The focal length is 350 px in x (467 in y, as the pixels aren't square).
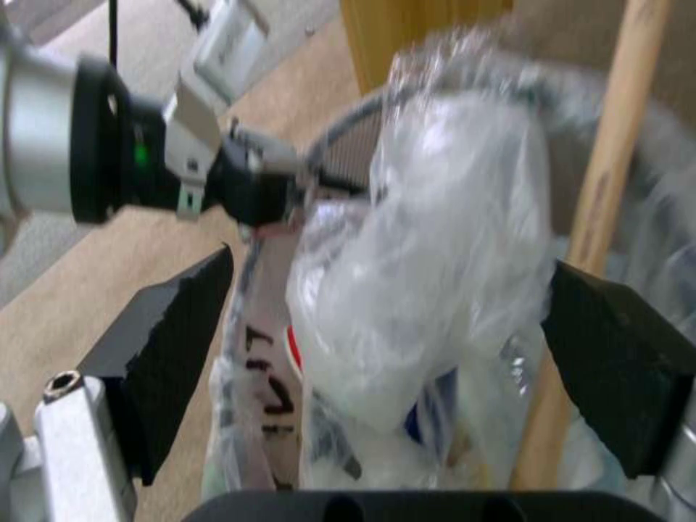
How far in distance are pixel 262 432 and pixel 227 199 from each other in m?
0.105

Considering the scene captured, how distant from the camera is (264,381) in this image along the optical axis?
8.79 inches

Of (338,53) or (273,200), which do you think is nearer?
(273,200)

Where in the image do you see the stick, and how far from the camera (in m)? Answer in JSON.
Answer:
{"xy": [616, 145], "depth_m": 0.131}

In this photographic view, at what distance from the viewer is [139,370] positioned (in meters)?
0.074

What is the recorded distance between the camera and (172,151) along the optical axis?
0.578 ft

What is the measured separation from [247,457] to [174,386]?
118 millimetres

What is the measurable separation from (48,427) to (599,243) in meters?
0.165

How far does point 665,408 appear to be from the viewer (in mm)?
72

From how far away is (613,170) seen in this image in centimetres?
13.1

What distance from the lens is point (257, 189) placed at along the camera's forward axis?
0.616ft

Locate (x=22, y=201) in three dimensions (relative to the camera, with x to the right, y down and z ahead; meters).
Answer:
(-0.156, -0.022, 0.167)

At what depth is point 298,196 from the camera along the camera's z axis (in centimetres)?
21.7

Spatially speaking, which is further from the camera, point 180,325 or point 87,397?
point 180,325

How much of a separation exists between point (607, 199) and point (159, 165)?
0.199 m

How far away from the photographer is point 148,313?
8.6 centimetres

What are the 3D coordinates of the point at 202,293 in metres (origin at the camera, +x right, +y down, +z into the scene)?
(-0.044, 0.007, 0.105)

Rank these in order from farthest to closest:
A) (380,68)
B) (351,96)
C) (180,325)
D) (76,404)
(351,96) > (380,68) > (180,325) > (76,404)
